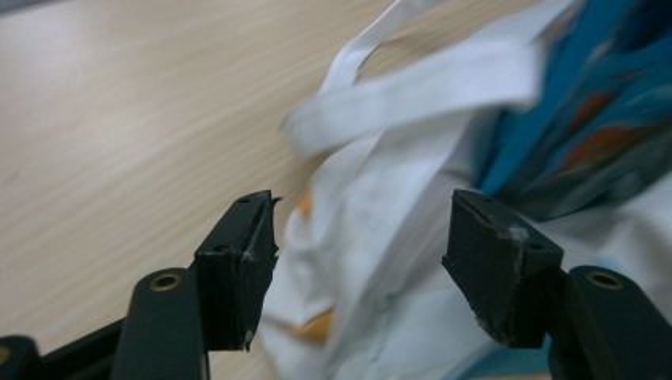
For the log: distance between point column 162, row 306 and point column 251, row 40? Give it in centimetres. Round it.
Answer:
~30 cm
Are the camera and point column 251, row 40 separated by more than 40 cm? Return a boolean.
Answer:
False
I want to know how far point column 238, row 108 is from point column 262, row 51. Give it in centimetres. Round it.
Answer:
They're about 8 cm apart.
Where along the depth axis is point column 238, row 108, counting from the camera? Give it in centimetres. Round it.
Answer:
Approximately 26 cm.
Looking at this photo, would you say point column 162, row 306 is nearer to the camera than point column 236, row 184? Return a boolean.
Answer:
True
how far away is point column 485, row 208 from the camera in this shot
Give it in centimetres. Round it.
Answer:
I'd say 9 cm.
